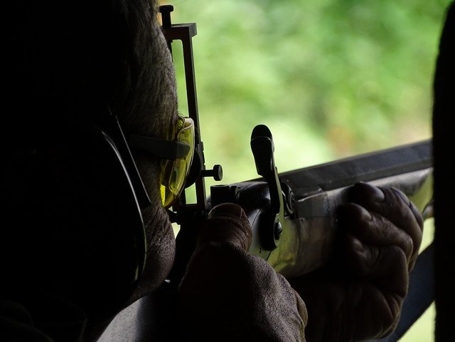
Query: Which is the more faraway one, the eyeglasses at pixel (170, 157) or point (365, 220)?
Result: Point (365, 220).
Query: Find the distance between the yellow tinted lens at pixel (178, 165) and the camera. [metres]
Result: ~0.544 metres.
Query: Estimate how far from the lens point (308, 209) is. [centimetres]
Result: ~71.5 centimetres.
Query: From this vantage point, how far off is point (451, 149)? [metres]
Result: ~0.329 metres.
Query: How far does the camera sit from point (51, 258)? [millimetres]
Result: ~471 millimetres.
